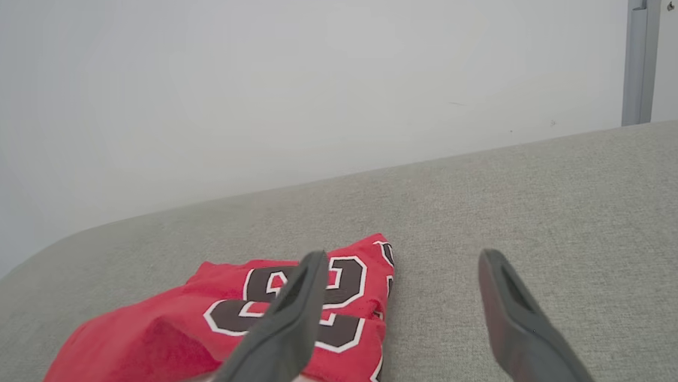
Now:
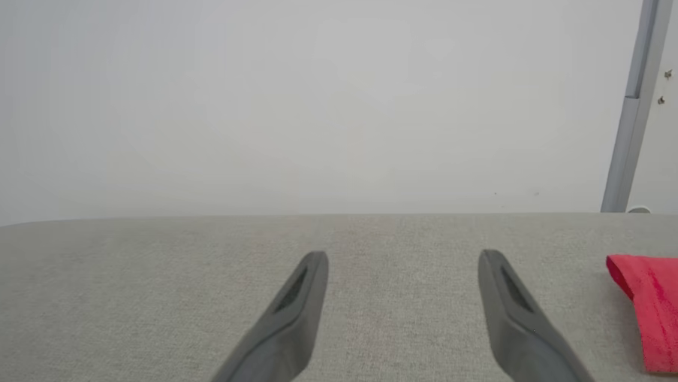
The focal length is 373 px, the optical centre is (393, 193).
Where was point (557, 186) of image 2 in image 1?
[574, 113]
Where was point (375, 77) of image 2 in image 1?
[377, 36]
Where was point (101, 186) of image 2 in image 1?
[152, 184]
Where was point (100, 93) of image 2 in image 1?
[135, 99]
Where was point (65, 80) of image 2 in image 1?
[103, 92]
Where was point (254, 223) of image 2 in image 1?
[288, 189]
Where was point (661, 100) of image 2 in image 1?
[670, 6]
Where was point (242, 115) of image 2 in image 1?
[261, 96]
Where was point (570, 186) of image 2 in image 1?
[587, 112]
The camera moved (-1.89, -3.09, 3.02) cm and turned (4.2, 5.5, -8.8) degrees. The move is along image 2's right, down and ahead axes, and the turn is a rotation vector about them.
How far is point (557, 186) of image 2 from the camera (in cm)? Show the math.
Same point in image 1: (574, 113)
Lens distortion: small
Corrected for the turn = (574, 113) rotated by (-4.2, -5.5, 8.8) degrees = (538, 168)
Parallax in x = 538 - 557 = -19 px
Pixels from centre = 538 - 393 = 145 px
Depth = (focal length × move right - pixels from centre × move ahead) / parallax = (373 × (-1.89) - 145 × 3.02) / (-19) = (-704.97 - 437.9) / (-19) = -1142.87 / (-19) = 60.2 cm
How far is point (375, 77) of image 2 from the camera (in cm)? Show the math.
Same point in image 1: (377, 36)
Lens distortion: small
Corrected for the turn = (377, 36) rotated by (-4.2, -5.5, 8.8) degrees = (364, 63)
Parallax in y = 63 - 77 = -14 px
Pixels from centre = 63 - 193 = -130 px
Depth = (focal length × move down - pixels from centre × move ahead) / parallax = (373 × (-3.09) - (-130) × 3.02) / (-14) = (-1152.57 - (-392.6)) / (-14) = -759.97 / (-14) = 54.3 cm
